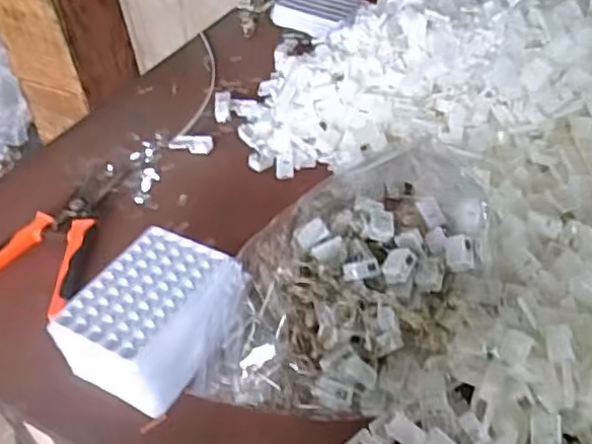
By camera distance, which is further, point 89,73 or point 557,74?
point 89,73

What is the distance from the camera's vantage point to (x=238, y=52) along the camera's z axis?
94.0cm

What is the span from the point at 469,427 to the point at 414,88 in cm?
34.9

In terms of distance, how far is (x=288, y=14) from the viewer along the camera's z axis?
3.219 feet

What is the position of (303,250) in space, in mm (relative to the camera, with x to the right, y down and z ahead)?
(6, 24, 519)

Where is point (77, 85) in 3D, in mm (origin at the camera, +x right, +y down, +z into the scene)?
(-495, -309, 1442)

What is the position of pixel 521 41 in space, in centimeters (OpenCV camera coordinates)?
(20.3, -16.3, 56.7)

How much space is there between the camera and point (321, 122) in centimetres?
70.0

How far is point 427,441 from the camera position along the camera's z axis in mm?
436

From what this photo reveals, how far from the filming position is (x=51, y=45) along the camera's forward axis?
139.8 centimetres

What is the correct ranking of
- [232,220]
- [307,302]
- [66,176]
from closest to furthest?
[307,302] < [232,220] < [66,176]

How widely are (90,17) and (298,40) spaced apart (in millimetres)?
678

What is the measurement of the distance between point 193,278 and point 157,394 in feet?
0.308

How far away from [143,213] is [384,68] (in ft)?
0.973

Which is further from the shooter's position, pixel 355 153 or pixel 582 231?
pixel 355 153

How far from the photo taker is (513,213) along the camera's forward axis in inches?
20.75

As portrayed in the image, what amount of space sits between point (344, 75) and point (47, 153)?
0.370 metres

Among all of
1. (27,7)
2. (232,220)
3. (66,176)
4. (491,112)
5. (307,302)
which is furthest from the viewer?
(27,7)

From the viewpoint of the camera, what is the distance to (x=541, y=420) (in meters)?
0.419

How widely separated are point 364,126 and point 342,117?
3.7cm

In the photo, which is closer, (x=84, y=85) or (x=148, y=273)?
(x=148, y=273)

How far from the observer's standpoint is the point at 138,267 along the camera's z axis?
528 millimetres

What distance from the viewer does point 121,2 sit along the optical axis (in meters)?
1.447
